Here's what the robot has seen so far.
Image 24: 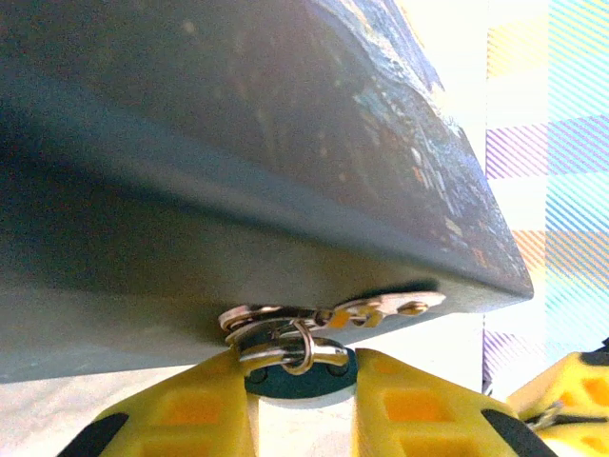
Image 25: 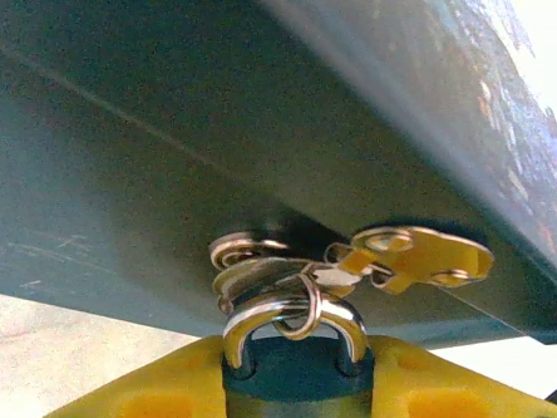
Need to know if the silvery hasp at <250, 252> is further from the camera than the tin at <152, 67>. Yes
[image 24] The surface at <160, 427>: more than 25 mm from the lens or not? Yes
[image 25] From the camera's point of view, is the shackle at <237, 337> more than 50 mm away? Yes
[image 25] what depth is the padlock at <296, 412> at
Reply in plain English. Looks like 79 mm.
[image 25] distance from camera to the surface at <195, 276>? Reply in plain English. Maybe 96 mm.
